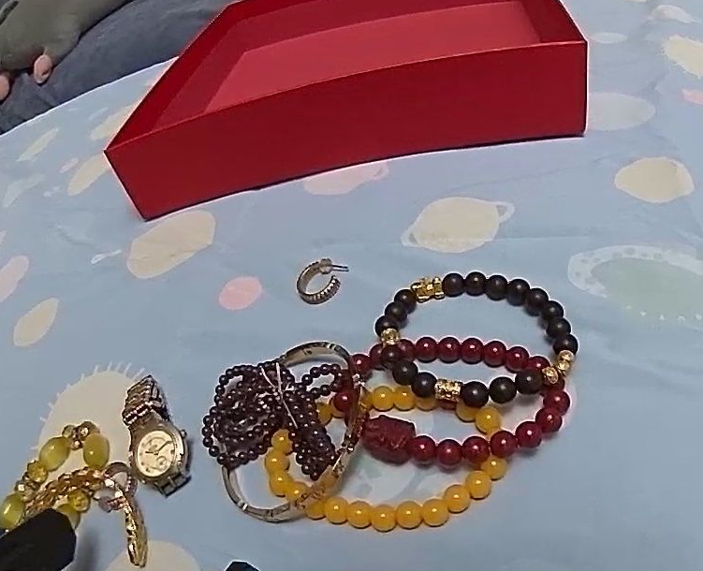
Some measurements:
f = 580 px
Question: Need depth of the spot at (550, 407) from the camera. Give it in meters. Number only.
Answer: 0.15

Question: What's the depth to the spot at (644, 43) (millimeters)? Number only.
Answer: 326

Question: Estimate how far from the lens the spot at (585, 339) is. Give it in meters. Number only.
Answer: 0.17

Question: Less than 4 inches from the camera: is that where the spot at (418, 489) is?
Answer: no

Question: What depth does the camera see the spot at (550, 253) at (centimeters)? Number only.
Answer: 21

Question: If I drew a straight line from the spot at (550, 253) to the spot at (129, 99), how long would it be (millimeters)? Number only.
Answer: 449

